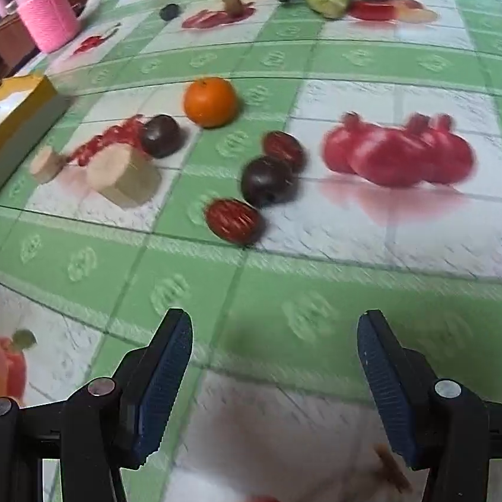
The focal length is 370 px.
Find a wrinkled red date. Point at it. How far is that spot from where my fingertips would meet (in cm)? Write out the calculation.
Where the fingertips would meet: at (273, 322), depth ≈ 12.9 cm
Wrinkled red date: at (232, 221), depth ≈ 16.8 cm
Ahead = object depth - fingertip depth = 16.8 - 12.9 = 3.9 cm
Right of the fingertips ≈ -1.9 cm
Down from the fingertips ≈ -3.7 cm
Straight-line distance = sqrt(ahead^2 + right^2 + down^2) = sqrt(3.9^2 + (-1.9)^2 + (-3.7)^2) = 5.7 cm
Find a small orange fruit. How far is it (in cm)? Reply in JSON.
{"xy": [212, 103], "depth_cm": 21.6}
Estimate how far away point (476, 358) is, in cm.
12.2
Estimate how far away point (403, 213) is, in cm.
16.9
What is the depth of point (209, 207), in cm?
17.7
